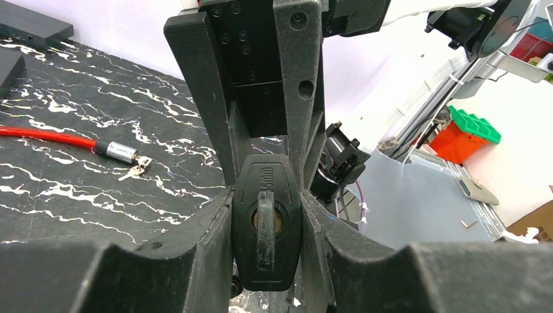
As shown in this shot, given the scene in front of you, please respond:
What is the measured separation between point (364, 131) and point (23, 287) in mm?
470

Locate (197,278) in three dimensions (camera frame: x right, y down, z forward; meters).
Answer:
(-0.018, 0.029, 0.069)

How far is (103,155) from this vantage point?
0.448m

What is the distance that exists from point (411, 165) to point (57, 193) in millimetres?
806

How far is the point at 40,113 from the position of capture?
1.522 ft

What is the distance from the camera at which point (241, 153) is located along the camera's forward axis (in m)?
0.162

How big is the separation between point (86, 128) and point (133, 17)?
0.323m

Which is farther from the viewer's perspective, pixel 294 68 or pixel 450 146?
pixel 450 146

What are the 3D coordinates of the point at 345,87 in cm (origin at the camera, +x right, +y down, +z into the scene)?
(19.4, -18.6, 73.1)

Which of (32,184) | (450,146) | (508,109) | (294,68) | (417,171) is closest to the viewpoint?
(294,68)

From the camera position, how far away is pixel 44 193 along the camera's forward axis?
1.215 ft

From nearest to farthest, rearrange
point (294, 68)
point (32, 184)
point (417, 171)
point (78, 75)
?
1. point (294, 68)
2. point (32, 184)
3. point (78, 75)
4. point (417, 171)

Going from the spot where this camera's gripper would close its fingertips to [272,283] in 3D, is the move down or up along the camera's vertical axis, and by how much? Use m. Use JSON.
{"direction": "down", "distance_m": 0.033}

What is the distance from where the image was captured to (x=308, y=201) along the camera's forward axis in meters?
0.118

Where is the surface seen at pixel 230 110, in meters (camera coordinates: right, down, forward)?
(-0.023, -0.027, 0.156)

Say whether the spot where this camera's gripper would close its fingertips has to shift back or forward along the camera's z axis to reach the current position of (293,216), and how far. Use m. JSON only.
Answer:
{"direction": "back", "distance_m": 0.034}

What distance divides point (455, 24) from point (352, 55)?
26.4 cm

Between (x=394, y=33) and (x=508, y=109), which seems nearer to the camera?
(x=394, y=33)

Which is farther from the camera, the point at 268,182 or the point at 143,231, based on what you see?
the point at 143,231

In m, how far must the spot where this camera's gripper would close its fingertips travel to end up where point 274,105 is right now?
0.057

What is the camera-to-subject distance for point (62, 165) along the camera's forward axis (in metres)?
0.410

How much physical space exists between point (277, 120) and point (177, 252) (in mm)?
129

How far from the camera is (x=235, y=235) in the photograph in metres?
0.115

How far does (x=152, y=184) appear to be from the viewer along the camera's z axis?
0.443 metres

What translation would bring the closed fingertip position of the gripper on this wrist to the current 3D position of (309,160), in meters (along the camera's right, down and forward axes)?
(0.026, -0.017, 0.027)

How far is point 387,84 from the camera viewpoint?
47.2 cm

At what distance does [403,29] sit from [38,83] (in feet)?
2.464
